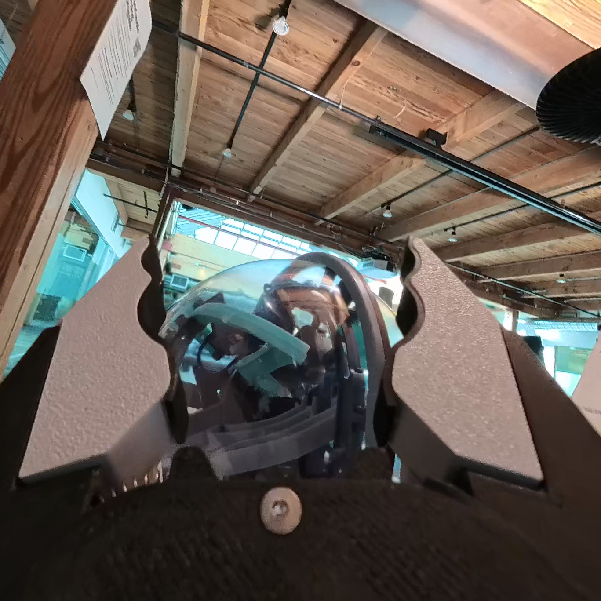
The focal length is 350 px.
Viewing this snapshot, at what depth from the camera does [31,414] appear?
0.216 ft

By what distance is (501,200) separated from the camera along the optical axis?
428.3cm

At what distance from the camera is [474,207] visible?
4.641 m

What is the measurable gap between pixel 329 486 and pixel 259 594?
0.054 feet

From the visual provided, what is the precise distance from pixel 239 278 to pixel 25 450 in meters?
0.122

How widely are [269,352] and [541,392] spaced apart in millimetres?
97

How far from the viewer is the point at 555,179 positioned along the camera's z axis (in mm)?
3726

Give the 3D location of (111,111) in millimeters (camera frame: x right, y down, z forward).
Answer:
(-562, -566, 966)

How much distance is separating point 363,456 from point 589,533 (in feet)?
0.106

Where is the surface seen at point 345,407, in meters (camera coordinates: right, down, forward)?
(0.017, 0.040, 0.143)

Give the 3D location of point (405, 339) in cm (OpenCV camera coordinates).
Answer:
(2.4, 0.8, 8.7)

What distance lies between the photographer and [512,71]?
1934 millimetres

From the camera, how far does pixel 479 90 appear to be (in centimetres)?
296.8

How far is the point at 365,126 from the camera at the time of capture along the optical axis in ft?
12.199

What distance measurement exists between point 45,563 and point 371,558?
0.135 feet

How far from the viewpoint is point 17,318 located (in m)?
0.805

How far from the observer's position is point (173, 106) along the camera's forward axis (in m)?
3.987

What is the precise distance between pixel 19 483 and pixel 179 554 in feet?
0.100
